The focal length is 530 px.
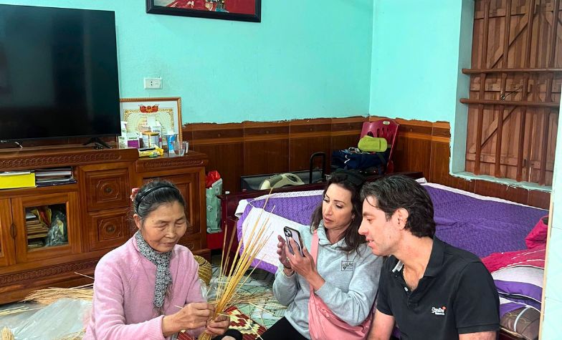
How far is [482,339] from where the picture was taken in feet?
4.97

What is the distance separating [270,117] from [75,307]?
2.33m

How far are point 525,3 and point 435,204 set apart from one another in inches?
63.9

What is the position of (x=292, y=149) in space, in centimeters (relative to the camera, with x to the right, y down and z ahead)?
(10, -18, 484)

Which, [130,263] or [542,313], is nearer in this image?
[542,313]

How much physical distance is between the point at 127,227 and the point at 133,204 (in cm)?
188

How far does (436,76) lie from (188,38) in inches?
82.4

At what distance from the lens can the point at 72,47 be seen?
357cm

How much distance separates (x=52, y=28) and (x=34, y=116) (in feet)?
1.94

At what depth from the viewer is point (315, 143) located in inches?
196

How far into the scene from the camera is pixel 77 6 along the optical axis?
3.68 metres

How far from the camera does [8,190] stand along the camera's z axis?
3.21 meters

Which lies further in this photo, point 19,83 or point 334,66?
point 334,66

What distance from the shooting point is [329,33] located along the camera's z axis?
16.0 ft

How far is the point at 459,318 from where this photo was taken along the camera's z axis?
60.9 inches

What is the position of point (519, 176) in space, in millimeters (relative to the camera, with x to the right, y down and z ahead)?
(1803, 49, 3990)

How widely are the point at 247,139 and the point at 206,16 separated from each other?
1.07 meters

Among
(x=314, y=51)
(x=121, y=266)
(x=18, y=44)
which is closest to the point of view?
(x=121, y=266)

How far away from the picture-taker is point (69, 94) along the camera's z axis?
11.8 ft

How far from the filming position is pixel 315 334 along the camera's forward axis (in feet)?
6.80

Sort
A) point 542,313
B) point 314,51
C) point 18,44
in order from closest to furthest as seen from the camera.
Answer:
point 542,313 → point 18,44 → point 314,51

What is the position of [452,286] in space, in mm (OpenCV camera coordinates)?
(506, 344, 1554)

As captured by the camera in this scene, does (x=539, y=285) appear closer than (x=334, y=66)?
Yes
